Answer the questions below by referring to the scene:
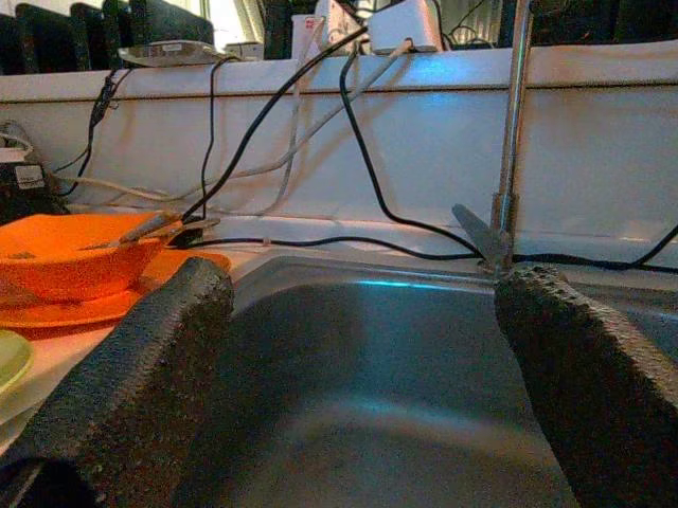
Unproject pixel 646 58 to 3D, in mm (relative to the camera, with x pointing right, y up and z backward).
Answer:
(280, 173, -388)

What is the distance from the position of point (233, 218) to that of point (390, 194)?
220 mm

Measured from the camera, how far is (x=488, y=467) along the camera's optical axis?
40.6 centimetres

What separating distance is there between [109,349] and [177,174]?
0.573 meters

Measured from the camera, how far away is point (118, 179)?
632 mm

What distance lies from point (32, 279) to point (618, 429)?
1.296ft

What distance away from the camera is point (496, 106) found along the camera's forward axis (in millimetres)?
441

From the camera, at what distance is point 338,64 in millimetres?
477

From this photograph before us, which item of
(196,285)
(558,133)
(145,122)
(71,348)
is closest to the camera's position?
(196,285)

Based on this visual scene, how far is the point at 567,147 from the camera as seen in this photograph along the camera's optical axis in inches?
17.36

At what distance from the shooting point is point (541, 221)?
0.475 metres

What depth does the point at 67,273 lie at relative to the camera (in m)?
0.339

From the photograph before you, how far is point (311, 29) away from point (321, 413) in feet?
1.515

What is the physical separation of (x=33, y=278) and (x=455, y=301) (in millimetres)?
372

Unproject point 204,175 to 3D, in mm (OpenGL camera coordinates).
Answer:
(-180, 99, -573)

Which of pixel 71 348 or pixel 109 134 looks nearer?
pixel 71 348

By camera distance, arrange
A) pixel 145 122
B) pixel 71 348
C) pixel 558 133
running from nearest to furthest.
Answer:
pixel 71 348
pixel 558 133
pixel 145 122

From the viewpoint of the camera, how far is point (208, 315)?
83 millimetres

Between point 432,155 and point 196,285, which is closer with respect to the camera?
point 196,285

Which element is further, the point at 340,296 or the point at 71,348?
the point at 340,296

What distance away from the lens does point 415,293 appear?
0.441m

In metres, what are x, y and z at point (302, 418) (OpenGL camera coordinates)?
(-0.039, -0.179, -0.449)
